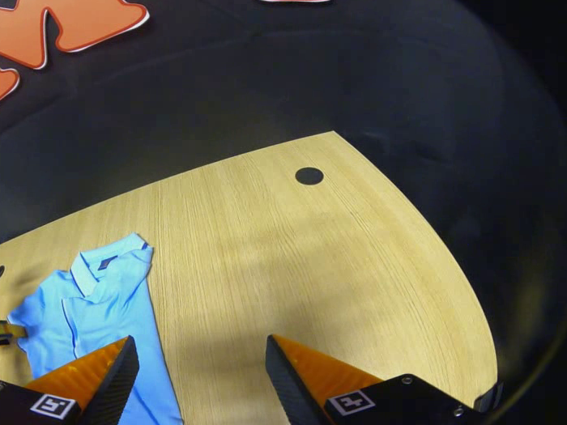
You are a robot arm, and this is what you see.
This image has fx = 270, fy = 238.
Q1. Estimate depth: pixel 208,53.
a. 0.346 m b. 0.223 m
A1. a

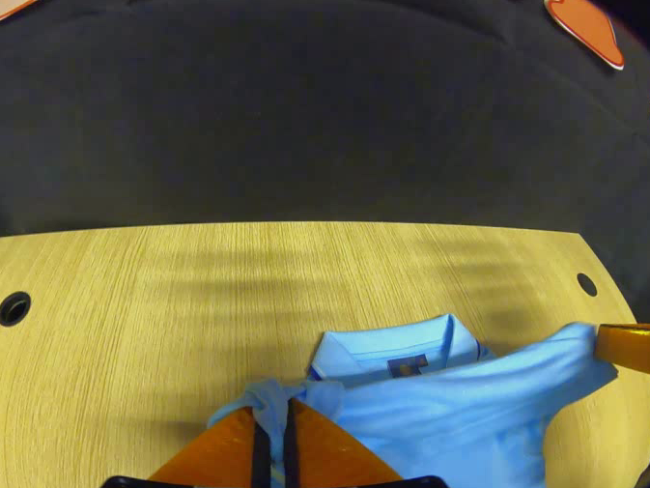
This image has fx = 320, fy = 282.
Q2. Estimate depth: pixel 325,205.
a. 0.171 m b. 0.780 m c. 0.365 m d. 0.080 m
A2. c

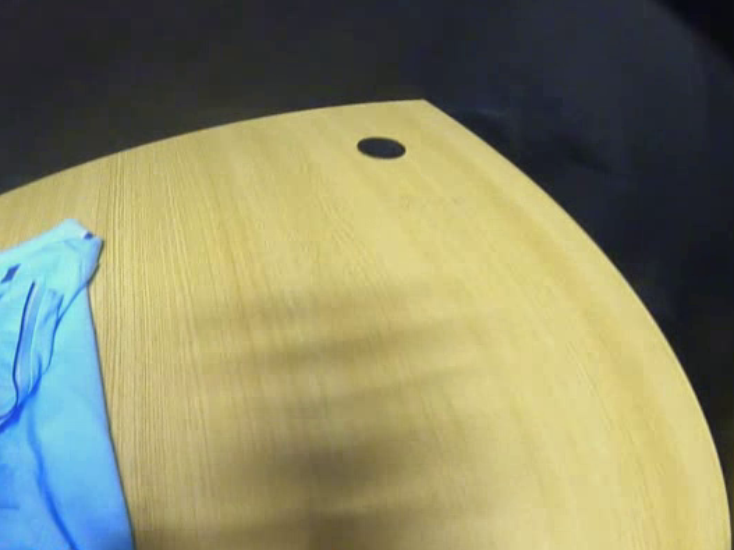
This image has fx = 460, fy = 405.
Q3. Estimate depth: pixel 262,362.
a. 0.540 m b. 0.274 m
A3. b

